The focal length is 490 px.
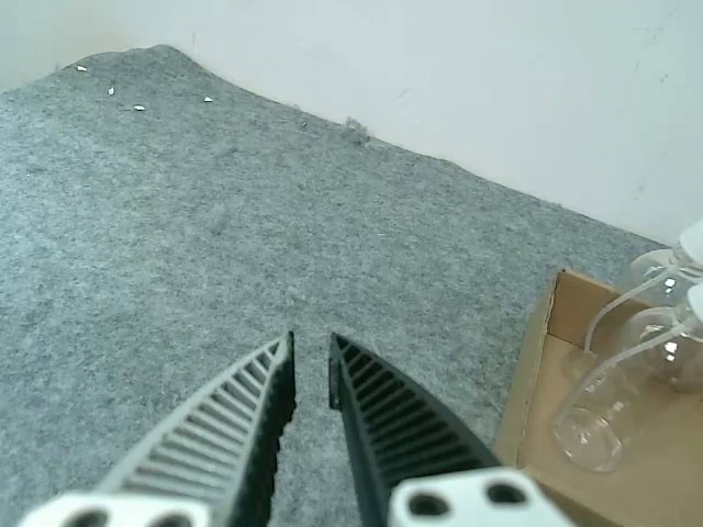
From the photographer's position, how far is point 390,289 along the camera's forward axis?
376 millimetres

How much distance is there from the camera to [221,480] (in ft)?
0.276

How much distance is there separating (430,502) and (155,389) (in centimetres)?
24.5

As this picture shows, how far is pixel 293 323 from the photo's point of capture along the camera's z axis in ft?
1.111

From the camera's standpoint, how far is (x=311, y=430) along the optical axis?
284 millimetres

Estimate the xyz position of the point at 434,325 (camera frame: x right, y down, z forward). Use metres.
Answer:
(0.061, 0.042, 0.357)

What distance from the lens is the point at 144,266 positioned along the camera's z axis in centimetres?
35.1

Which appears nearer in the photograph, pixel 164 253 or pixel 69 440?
pixel 69 440

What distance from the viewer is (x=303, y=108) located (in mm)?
585

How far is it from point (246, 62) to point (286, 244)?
0.993 feet

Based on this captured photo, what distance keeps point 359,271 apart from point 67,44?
1.893 ft

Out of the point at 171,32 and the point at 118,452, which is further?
the point at 171,32

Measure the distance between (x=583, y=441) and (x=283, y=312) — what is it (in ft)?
0.690

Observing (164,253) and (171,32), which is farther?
(171,32)

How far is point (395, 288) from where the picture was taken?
1.240 feet

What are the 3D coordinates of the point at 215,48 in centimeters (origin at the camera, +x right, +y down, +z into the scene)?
(-15.9, -26.0, 58.9)

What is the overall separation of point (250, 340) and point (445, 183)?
0.879 feet

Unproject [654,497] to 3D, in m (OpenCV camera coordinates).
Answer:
(0.180, 0.136, 0.291)

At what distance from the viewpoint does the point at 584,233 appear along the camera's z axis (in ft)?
1.550

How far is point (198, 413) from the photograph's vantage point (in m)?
0.098

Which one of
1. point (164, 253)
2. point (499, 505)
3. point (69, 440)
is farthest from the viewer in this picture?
point (164, 253)

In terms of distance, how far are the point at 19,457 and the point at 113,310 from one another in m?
0.100

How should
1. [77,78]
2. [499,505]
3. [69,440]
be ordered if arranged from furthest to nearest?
1. [77,78]
2. [69,440]
3. [499,505]
